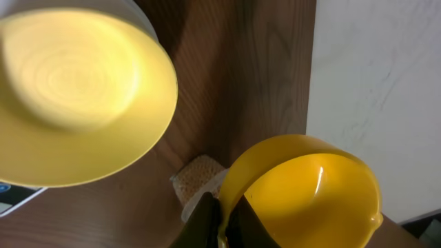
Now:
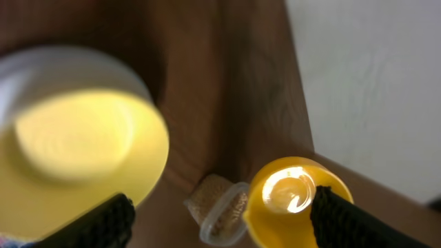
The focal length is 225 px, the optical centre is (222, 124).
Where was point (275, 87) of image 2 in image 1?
[284, 78]
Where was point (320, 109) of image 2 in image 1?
[321, 111]
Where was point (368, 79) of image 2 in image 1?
[379, 87]
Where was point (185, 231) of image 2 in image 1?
[165, 208]
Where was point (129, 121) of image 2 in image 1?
[135, 73]
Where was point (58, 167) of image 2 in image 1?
[47, 108]
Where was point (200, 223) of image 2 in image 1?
[183, 202]
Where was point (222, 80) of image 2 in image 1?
[235, 58]
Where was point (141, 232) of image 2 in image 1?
[122, 200]
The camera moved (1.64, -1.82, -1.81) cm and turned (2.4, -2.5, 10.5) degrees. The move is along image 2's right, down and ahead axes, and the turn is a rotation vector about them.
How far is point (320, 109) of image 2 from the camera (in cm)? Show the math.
In image 1: (321, 111)
Lens distortion: small
Without the rotation = (321, 111) rotated by (-2.4, 2.5, -10.5) degrees = (329, 101)
Disparity in x = 329 - 320 = 9 px, too small to triangulate
Estimated depth ≈ 60.3 cm
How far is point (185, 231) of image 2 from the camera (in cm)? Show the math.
In image 1: (165, 208)
Lens distortion: small
Without the rotation = (165, 208) rotated by (-2.4, 2.5, -10.5) degrees = (192, 226)
Disparity in x = 192 - 185 = 7 px, too small to triangulate
Estimated depth ≈ 45.2 cm
